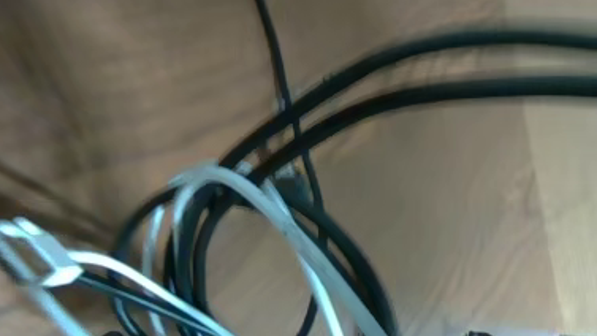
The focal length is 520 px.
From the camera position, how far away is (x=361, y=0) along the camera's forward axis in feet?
1.274

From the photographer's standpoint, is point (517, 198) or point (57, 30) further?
point (517, 198)

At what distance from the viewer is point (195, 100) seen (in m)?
0.247

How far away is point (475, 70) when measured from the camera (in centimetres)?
59.0

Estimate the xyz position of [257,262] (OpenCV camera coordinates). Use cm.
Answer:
(-2.2, 4.9, 26.9)

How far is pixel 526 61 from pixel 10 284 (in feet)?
2.337

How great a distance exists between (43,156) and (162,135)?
0.055m

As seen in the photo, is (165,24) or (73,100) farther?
(165,24)

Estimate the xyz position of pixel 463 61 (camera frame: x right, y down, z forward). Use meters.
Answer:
(0.179, -0.116, 0.563)

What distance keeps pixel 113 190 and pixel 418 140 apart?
11.81 inches

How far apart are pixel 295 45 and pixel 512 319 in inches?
18.65

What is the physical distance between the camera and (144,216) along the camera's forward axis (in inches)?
8.31

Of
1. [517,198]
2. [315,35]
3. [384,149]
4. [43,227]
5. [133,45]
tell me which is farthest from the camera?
[517,198]

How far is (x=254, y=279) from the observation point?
0.266m

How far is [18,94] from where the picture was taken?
18.0cm

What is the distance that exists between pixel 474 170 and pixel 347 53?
0.256 m

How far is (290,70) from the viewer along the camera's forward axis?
308 mm

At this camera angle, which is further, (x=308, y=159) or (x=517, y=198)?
(x=517, y=198)

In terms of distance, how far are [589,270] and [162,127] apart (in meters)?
0.756

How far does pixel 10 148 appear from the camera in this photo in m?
0.176

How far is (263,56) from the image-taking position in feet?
0.953

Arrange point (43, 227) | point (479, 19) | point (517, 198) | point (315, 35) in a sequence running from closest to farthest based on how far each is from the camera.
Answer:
point (43, 227) < point (315, 35) < point (479, 19) < point (517, 198)

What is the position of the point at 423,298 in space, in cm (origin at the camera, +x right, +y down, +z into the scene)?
(10.4, 10.8, 42.4)
